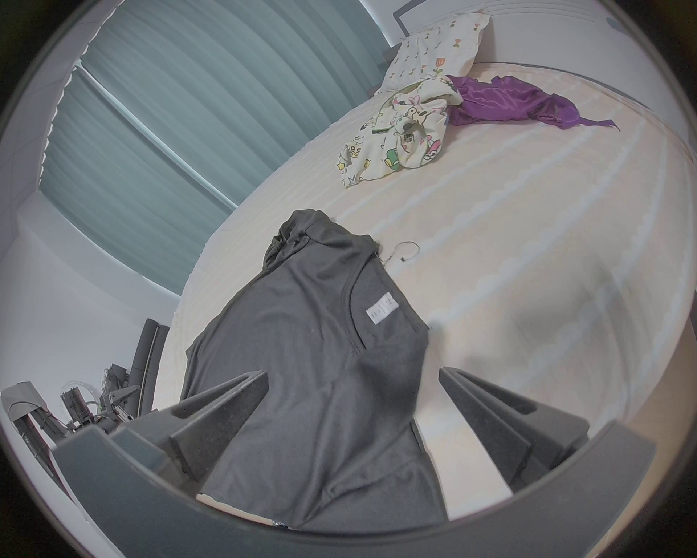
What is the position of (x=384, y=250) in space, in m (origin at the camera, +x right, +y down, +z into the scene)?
(0.046, -0.036, 0.231)

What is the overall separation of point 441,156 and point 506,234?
7.68 inches

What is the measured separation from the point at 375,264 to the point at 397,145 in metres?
0.21

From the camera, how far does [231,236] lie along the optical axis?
788 mm

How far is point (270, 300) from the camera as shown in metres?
0.31

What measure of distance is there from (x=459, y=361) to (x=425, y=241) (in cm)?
13.2

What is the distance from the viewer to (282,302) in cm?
28.5

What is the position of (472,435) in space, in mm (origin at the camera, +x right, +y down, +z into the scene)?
(90, 113, 96)

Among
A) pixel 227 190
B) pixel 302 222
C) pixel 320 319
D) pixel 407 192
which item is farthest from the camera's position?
pixel 227 190

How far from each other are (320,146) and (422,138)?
665 mm

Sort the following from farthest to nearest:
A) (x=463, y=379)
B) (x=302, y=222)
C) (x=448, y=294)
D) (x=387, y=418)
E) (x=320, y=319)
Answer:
(x=302, y=222) > (x=320, y=319) > (x=448, y=294) > (x=387, y=418) > (x=463, y=379)

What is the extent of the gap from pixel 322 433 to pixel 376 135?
0.46m

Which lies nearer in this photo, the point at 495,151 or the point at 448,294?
the point at 448,294

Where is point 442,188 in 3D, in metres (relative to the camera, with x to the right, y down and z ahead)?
(0.130, -0.124, 0.227)

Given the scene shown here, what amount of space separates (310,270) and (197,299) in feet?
2.23

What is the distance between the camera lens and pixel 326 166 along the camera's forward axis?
0.52m

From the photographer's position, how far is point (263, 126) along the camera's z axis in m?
1.07

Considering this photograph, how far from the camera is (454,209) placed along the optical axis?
0.663 feet

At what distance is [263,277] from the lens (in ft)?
1.20

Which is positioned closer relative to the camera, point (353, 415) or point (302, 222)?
point (353, 415)

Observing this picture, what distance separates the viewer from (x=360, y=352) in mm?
173

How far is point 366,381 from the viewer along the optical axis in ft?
0.47

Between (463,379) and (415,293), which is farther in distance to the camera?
(415,293)
